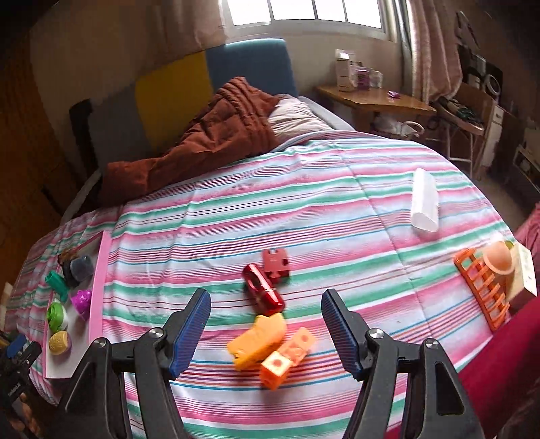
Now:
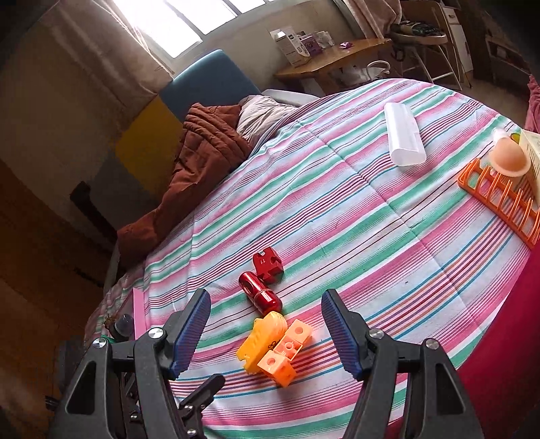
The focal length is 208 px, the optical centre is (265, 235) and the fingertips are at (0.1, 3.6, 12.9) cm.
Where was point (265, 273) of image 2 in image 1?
[273, 272]
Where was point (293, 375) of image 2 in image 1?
[283, 380]
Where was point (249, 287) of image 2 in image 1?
[254, 281]
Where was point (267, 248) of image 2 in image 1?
[278, 247]
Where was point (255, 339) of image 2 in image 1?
[255, 336]
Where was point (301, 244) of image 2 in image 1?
[313, 257]
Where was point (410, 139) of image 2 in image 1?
[431, 209]
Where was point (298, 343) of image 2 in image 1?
[302, 350]
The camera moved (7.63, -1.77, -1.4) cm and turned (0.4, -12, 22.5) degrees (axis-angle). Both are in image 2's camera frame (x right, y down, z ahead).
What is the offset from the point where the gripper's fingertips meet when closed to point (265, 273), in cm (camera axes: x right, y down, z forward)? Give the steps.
In image 1: (273, 272)
Lens distortion: small
Corrected for the turn = (273, 272) rotated by (-0.4, 12, -22.5) degrees = (331, 260)
Shift in x = 331 - 265 = 66 px
Pixels from centre = 331 - 265 = 66 px
Depth = (focal length * move right - pixels from centre * move ahead) / shift = (208 * 7.63 - 66 * (-1.4)) / 66 = (1587.04 - (-92.4)) / 66 = 1679.44 / 66 = 25.4 cm
Right of the camera = (x - centre x) * depth / focal length = (265 - 265) * 25.4 / 208 = 0.0 cm
Down from the camera = (y - centre y) * depth / focal length = (273 - 235) * 25.4 / 208 = 4.6 cm
Offset = (right, down, depth) - fingertips = (0.0, 4.6, 25.4) - (0.1, 3.6, 12.9) = (-0.1, 1.0, 12.5) cm
Between the fingers? no
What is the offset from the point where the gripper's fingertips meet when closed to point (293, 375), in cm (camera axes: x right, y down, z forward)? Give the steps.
In image 1: (283, 380)
Lens distortion: too large to triangulate
Depth by eye ~ 16.5 cm
Right of the camera ~ 2.7 cm
Down from the camera ~ 13.4 cm
Offset = (right, down, depth) - fingertips = (2.7, 13.4, 16.5) - (0.1, 3.6, 12.9) = (2.6, 9.8, 3.6) cm
Between the fingers? no
